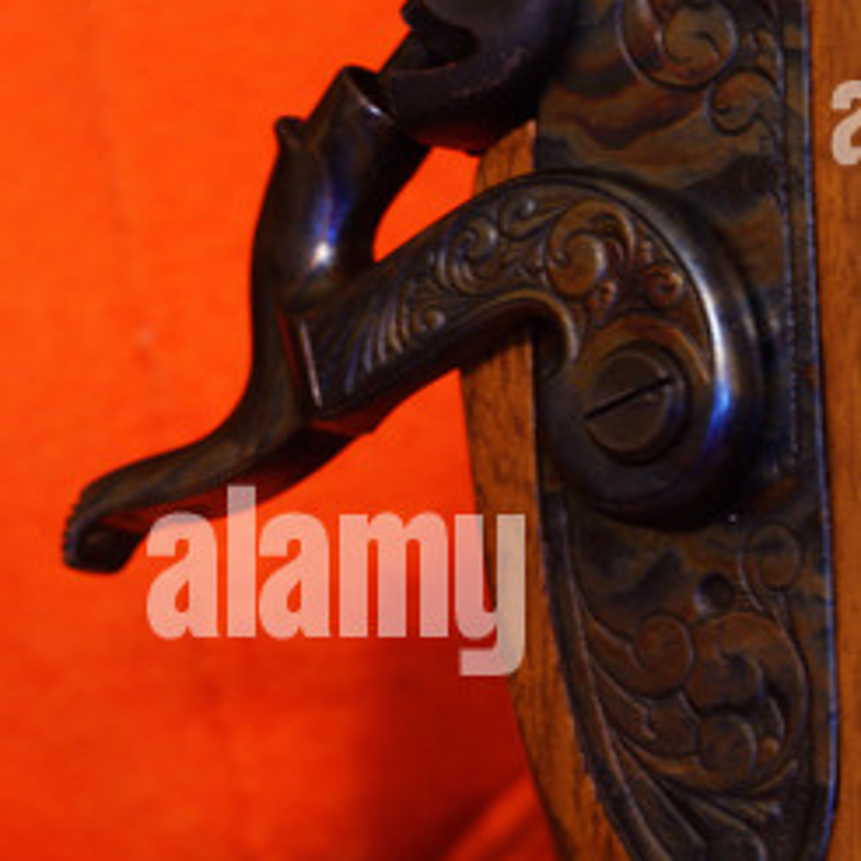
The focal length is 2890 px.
Guess how far the screw head at (x=638, y=404) is from the lens. Measure in inches. A rough figure will do.
=> 10 inches.
For this image, determine the depth of the decorative metal ornament at (x=603, y=295). Measure in inches. A rough figure will do.
=> 10 inches.
